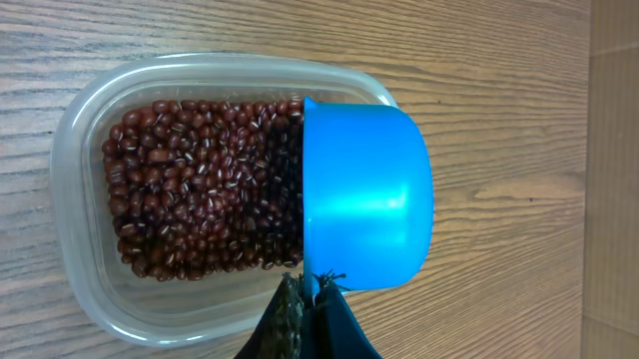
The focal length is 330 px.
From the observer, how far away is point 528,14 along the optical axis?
0.360 metres

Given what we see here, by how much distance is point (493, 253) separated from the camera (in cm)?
35.6

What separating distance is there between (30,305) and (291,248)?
0.133 m

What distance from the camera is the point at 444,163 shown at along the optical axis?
0.306 m

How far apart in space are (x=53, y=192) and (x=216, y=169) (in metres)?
0.067

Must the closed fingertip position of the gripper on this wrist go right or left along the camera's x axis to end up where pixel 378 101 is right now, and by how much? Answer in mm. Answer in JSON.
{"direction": "right", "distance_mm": 33}

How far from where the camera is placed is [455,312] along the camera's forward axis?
329 millimetres

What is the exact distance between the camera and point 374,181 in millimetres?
110

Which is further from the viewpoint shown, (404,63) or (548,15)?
(548,15)

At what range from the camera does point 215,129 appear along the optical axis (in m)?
0.162

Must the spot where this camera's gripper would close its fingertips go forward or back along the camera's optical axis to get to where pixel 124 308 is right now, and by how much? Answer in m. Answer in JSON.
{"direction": "forward", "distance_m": 0.025}

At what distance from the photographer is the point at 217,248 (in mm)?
168

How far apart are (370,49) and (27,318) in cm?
27.1

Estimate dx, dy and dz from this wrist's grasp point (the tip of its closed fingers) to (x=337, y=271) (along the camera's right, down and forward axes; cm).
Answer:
(0.7, -0.3, 1.4)

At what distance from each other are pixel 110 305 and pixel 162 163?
0.207ft

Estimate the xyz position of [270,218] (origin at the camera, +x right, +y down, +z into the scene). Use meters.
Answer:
(-0.026, 0.023, 0.179)

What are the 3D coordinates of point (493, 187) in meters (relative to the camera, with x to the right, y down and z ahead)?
(0.191, 0.011, 0.348)

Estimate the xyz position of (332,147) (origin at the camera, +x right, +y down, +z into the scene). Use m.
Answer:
(0.006, -0.011, 0.115)

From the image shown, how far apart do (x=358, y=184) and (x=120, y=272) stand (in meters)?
0.151

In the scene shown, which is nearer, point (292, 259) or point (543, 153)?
point (292, 259)

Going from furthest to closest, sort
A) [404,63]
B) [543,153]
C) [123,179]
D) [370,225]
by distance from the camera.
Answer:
[543,153]
[404,63]
[123,179]
[370,225]

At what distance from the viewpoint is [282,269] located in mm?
228

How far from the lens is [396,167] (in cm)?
11.3

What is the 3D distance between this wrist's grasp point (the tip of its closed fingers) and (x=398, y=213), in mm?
39

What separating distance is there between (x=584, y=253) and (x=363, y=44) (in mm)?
465

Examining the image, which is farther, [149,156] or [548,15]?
[548,15]

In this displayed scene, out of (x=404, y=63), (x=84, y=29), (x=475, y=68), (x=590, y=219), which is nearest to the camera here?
(x=84, y=29)
